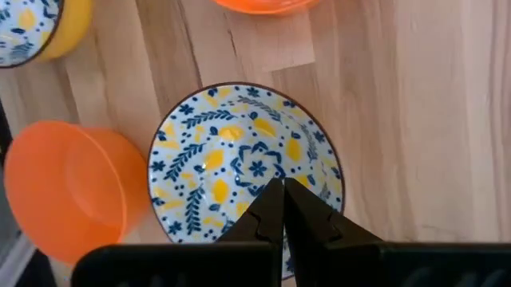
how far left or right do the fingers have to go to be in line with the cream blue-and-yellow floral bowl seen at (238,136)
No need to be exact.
3 centimeters to the left, roughly.

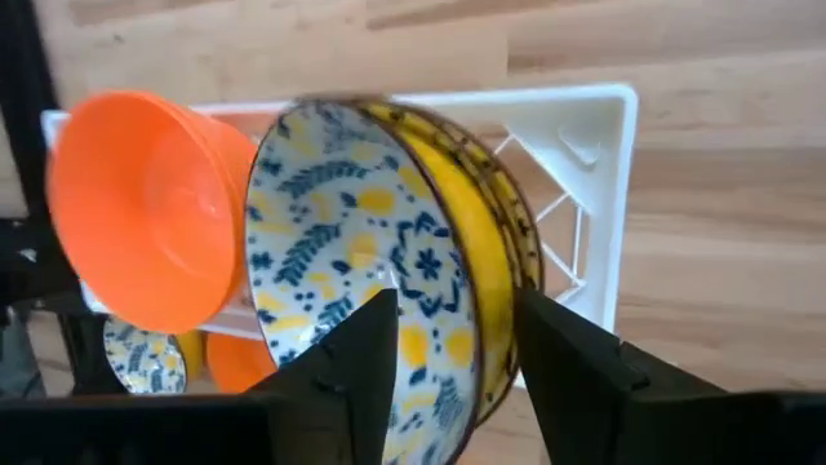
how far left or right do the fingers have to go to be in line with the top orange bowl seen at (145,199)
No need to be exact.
17 centimeters to the left, roughly.

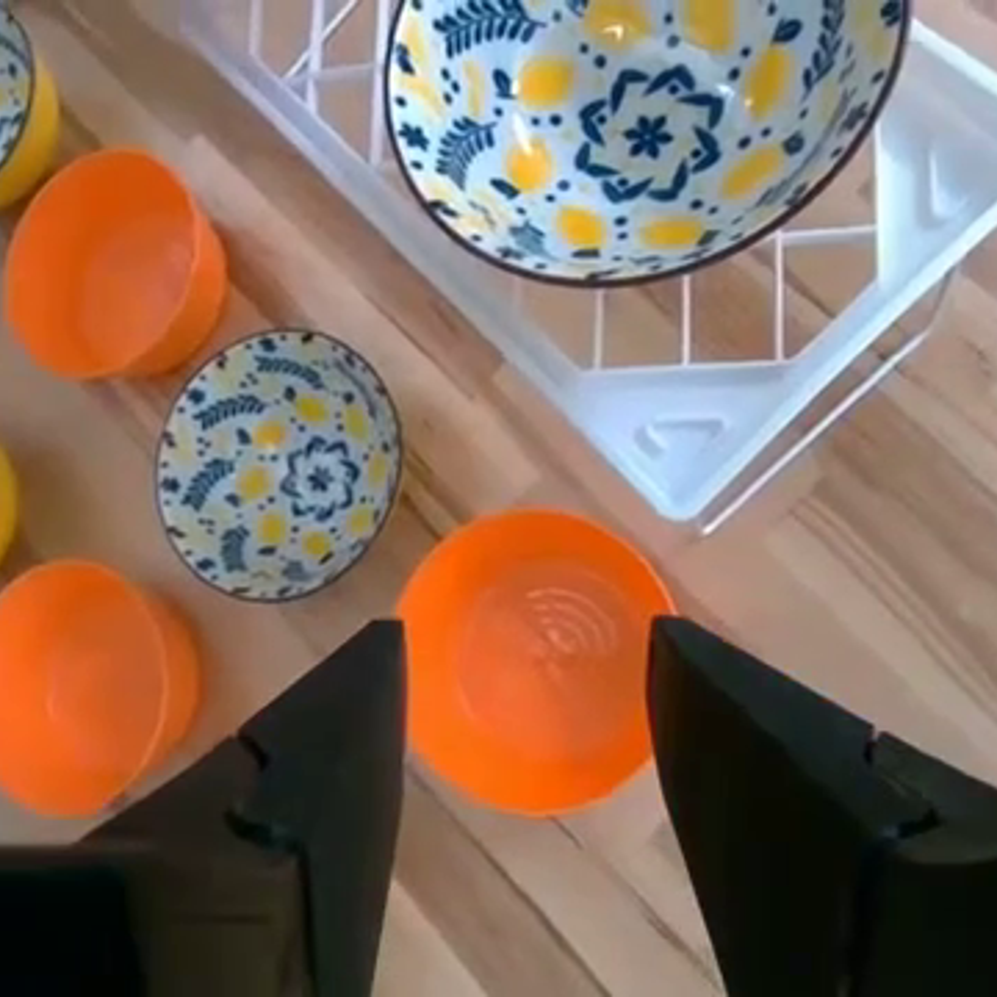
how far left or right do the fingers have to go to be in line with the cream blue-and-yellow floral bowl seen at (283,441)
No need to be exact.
10 centimeters to the left, roughly.

